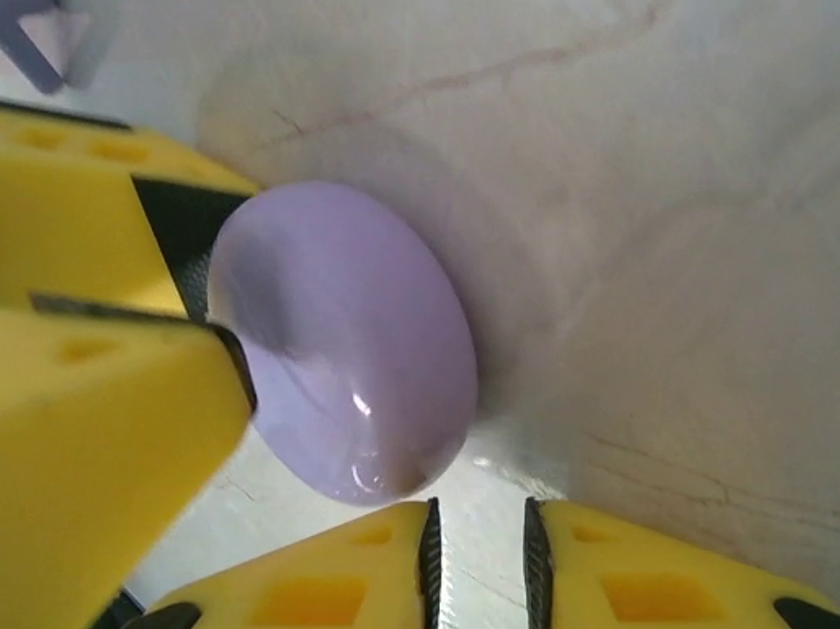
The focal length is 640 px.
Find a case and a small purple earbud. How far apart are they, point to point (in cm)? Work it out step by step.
Case: pixel (339, 365), depth ≈ 8.2 cm
Small purple earbud: pixel (18, 5), depth ≈ 13.5 cm
Offset in the image plane ≈ 10.5 cm
Depth offset = 13.5 - 8.2 = 5.3 cm
Distance = √(offset in the image plane² + depth offset²) = √(10.5² + 5.3²) = 11.8 cm
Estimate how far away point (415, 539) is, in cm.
7.7
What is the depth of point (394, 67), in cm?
8.4
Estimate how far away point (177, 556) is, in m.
0.252
